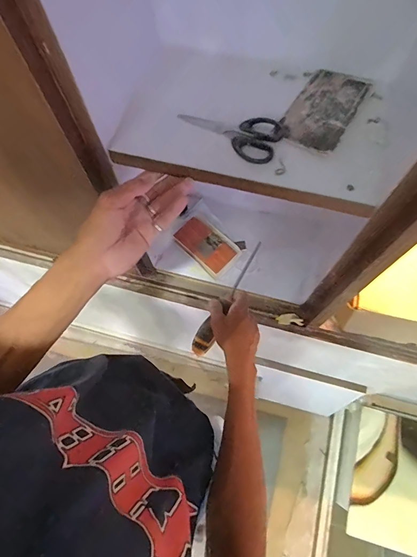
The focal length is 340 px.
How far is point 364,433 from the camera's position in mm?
1175

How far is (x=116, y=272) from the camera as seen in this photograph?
0.38 metres

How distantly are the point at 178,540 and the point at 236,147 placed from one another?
16.11 inches

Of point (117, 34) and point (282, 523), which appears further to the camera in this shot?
point (282, 523)

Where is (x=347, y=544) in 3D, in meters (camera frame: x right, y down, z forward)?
(0.595, 1.136, 1.463)

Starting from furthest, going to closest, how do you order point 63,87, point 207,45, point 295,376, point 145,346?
1. point 145,346
2. point 295,376
3. point 207,45
4. point 63,87

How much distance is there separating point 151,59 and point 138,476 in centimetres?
50.4

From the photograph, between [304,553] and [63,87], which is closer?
[63,87]

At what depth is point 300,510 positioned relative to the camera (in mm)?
1243

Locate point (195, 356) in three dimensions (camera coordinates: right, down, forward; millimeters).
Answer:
(-57, 340, 1488)

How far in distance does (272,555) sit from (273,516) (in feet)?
0.39

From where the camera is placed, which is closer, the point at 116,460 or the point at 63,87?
the point at 116,460

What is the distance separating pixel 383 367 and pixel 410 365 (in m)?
0.10

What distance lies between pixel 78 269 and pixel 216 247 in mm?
421

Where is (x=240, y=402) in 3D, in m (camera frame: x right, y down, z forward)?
(0.044, 0.170, 0.471)

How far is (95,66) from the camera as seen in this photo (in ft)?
1.45

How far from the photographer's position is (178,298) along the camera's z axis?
78.3 centimetres

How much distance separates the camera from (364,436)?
3.845 feet

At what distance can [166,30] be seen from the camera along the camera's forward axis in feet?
1.45

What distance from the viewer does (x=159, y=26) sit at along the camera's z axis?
43.4 centimetres

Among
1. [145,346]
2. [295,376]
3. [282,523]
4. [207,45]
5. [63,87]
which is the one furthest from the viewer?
[145,346]

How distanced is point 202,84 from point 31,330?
0.41 m

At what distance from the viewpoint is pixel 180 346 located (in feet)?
4.90
